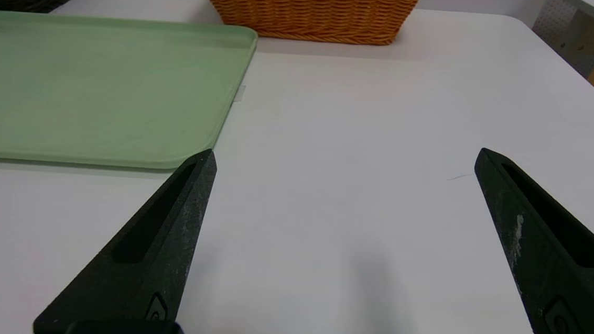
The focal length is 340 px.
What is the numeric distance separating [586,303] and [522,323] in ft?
0.473

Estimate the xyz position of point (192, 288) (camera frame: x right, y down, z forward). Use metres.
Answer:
(-0.058, 0.068, 0.192)

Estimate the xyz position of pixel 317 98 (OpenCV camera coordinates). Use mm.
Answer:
(21, -68, 339)

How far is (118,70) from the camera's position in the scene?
1.205ft

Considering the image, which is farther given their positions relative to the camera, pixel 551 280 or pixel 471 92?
pixel 471 92

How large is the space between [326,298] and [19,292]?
0.168m

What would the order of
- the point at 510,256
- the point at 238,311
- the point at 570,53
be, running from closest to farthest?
1. the point at 510,256
2. the point at 238,311
3. the point at 570,53

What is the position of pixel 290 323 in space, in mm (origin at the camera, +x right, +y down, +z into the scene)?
(-3, 83, 177)

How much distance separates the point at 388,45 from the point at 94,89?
0.341 metres

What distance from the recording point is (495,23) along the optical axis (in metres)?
0.511

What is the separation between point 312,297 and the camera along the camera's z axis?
0.187m

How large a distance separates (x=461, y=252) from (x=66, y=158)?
28.5cm

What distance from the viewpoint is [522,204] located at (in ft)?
0.281

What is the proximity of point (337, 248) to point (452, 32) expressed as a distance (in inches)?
16.25

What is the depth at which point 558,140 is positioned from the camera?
0.295 m

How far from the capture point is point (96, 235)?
8.58 inches

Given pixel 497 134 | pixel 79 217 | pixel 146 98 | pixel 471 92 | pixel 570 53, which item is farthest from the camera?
pixel 570 53

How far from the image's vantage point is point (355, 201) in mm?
239

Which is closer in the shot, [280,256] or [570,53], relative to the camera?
[280,256]

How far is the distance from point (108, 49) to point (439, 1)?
488 mm

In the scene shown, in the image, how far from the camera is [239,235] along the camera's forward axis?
21.8cm

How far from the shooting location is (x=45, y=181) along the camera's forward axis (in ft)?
0.828
